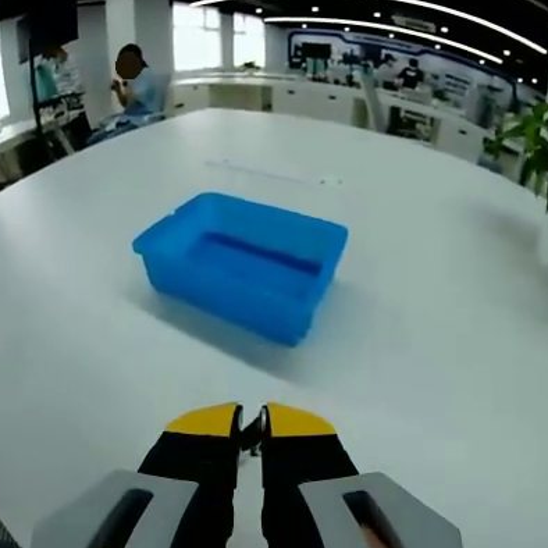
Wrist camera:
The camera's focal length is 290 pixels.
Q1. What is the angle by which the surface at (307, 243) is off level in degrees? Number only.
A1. 81

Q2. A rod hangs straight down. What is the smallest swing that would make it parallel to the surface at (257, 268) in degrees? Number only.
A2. 88

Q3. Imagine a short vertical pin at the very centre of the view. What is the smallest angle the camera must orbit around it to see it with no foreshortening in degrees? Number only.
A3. 41

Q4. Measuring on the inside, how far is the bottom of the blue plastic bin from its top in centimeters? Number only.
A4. 5.1

